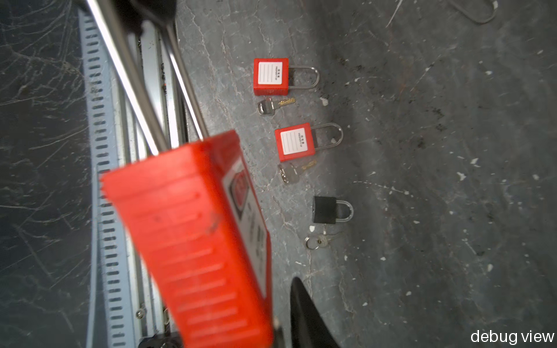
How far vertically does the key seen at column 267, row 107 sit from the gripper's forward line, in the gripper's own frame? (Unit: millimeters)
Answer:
up 43 mm
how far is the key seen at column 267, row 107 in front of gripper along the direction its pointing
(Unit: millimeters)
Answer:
215 mm
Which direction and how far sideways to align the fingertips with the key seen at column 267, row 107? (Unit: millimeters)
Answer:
right 4 mm
